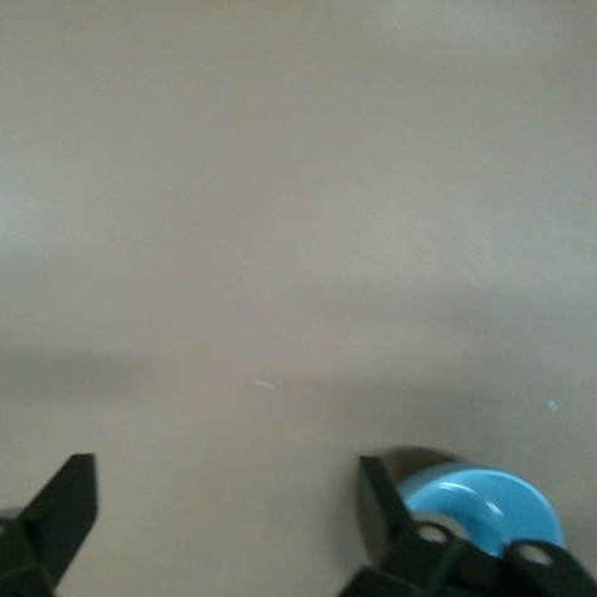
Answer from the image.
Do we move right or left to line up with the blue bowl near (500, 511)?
Right, as far as I can tell.
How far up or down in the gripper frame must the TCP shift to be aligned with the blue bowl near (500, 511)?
Shift 10.3 cm down.
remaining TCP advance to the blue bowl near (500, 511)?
Approximately 17.5 cm.
